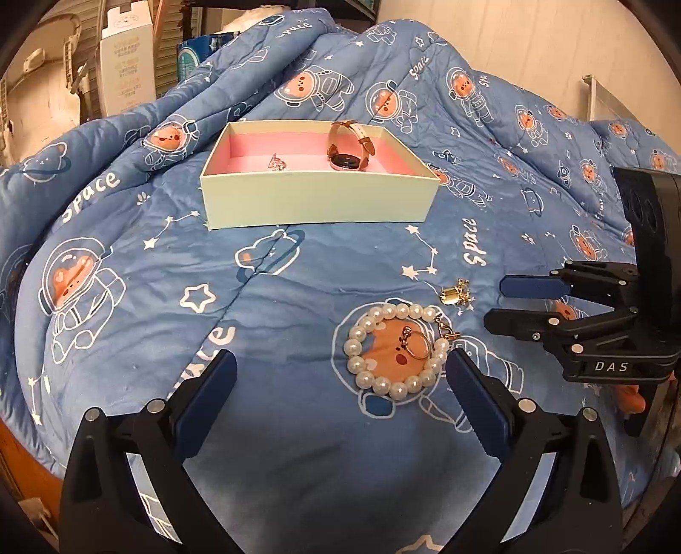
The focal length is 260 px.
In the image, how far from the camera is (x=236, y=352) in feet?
0.42

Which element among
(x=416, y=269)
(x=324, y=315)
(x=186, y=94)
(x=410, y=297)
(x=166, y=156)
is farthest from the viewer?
(x=186, y=94)

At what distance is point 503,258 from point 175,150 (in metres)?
0.38

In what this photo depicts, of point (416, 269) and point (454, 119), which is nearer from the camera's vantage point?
point (416, 269)

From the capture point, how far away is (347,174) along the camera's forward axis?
0.19m

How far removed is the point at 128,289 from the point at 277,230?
125 mm

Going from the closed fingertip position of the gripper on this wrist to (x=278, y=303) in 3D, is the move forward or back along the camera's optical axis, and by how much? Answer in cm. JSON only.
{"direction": "forward", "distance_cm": 2.6}

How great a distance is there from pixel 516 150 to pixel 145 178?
68.0cm

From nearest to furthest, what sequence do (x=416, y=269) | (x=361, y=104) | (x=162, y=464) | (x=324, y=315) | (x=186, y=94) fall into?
(x=162, y=464)
(x=324, y=315)
(x=416, y=269)
(x=186, y=94)
(x=361, y=104)

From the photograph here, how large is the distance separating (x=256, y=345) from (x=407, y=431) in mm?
92

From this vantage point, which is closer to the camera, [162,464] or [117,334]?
[162,464]

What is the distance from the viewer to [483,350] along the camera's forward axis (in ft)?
0.49

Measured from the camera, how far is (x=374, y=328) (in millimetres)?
153

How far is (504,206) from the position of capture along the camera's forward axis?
0.30 m

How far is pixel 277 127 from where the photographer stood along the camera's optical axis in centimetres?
27.4

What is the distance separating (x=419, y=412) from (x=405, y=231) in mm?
156

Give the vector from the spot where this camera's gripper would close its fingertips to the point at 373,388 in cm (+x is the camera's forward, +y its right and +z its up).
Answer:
(-0.6, 1.8, -2.4)

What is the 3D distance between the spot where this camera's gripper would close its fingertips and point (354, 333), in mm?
19

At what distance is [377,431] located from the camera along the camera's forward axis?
0.11 m

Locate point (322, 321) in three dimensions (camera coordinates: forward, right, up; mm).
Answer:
(152, -10, -27)

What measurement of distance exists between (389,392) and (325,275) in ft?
0.29

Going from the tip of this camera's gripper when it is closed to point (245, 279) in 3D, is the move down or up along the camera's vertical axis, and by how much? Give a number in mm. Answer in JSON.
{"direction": "up", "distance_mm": 32}

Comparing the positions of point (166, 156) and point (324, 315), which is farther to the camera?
point (166, 156)

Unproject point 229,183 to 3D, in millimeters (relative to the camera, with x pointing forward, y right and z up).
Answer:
(171, -80, 67)

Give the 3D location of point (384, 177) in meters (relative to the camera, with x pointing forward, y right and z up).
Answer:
(0.197, 0.036, 0.078)

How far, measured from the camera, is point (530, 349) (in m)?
0.15

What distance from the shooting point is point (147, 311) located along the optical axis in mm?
128
